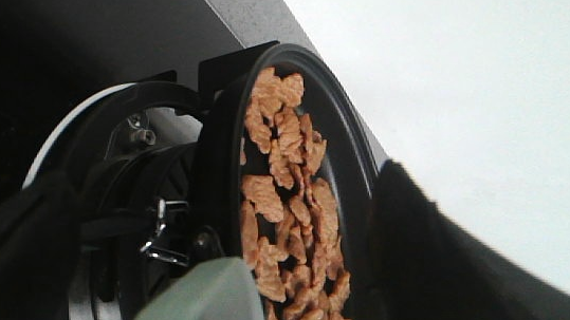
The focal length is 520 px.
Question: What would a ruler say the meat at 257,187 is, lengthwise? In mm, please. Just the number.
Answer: 22

